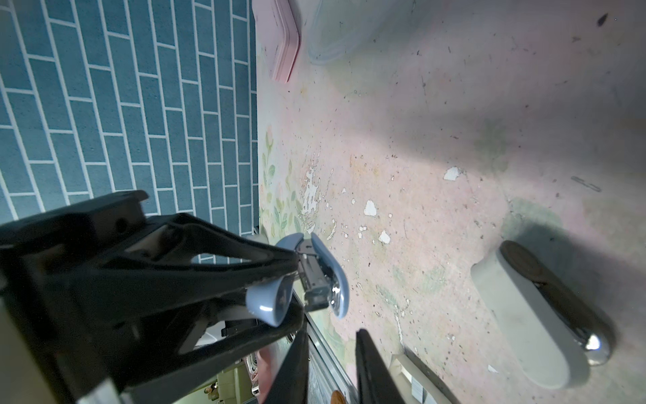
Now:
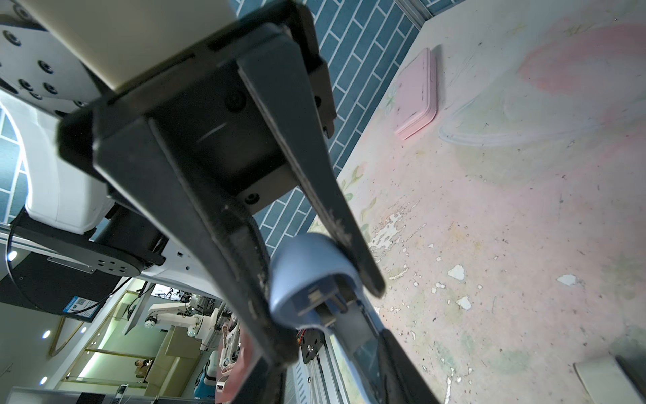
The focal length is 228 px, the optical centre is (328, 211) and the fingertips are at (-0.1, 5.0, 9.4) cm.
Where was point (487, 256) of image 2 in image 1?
[386, 180]
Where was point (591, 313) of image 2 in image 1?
[478, 201]
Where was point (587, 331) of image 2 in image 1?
[480, 222]
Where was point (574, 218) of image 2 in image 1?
[439, 99]
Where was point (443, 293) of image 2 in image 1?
[367, 235]
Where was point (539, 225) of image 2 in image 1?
[415, 123]
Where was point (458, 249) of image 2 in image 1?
[363, 183]
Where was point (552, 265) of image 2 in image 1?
[436, 163]
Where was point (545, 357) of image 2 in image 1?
[456, 264]
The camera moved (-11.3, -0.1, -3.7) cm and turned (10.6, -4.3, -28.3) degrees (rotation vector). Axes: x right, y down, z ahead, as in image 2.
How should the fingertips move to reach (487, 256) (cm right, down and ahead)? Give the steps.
Same point in image 1: (386, 180)
Lens distortion: small
Without the rotation = (386, 180) rotated by (-10.6, 4.3, 28.3) degrees = (402, 257)
Disparity in x = 402 - 487 = -85 px
Pixels from centre = 402 - 328 = 74 px
Depth = (focal length × move right - pixels from centre × move ahead) / disparity = (228 × (-11.3) - 74 × (-3.7)) / (-85) = (-2576.4 - (-273.8)) / (-85) = -2302.6 / (-85) = 27.1 cm
Right of the camera ≈ 18.9 cm
Down from the camera ≈ 5.0 cm
From the fingertips = (right, down, depth) - fingertips = (18.9, 5.0, 27.1) - (-0.1, 5.0, 9.4) = (19.0, 0.0, 17.7) cm
Between the fingers? no
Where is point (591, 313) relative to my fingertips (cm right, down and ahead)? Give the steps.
Same point in image 1: (478, 201)
Lens distortion: small
Without the rotation = (478, 201) rotated by (-10.6, 4.3, 28.3) degrees = (485, 327)
Disparity in x = 485 - 591 = -106 px
Pixels from centre = 485 - 328 = 157 px
Depth = (focal length × move right - pixels from centre × move ahead) / disparity = (228 × (-11.3) - 157 × (-3.7)) / (-106) = (-2576.4 - (-580.9)) / (-106) = -1995.5 / (-106) = 18.8 cm
Right of the camera ≈ 21.9 cm
Down from the camera ≈ 7.9 cm
From the fingertips = (right, down, depth) - fingertips = (21.9, 7.9, 18.8) - (-0.1, 5.0, 9.4) = (22.0, 2.9, 9.4) cm
Between the fingers? no
